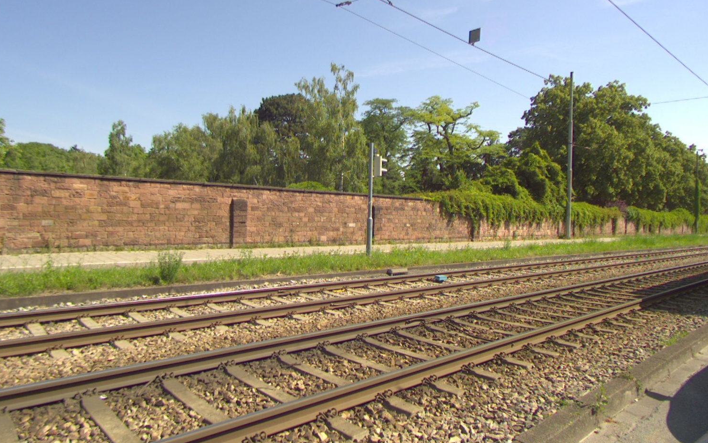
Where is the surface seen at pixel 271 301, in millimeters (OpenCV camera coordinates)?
(-1467, 1358, 8267)

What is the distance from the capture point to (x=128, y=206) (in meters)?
13.2

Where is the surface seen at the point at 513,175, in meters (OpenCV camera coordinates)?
(9.91, -2.75, 30.56)

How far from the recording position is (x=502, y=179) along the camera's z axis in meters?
30.5

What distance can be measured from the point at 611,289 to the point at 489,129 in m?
36.2

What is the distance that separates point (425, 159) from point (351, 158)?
514 inches

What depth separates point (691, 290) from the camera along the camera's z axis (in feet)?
37.0

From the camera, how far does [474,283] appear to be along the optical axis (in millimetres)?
10819

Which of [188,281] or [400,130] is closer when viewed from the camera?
[188,281]

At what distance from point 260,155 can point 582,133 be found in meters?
32.8

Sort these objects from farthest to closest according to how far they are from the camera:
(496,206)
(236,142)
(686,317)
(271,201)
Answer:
1. (236,142)
2. (496,206)
3. (271,201)
4. (686,317)

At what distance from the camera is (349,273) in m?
11.2

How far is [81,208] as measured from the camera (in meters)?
12.3

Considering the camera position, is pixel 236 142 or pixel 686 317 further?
pixel 236 142

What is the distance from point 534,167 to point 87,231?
2818cm

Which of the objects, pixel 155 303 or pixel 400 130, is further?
pixel 400 130

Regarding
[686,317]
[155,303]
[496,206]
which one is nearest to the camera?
[155,303]

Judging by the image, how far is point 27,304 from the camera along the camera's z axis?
658 cm

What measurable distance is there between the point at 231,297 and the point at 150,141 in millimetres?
64549

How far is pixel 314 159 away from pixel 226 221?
80.0ft

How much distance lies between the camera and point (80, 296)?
709 centimetres

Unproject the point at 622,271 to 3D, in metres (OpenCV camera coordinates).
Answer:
(8.22, 1.49, 15.30)

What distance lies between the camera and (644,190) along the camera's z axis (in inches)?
2541
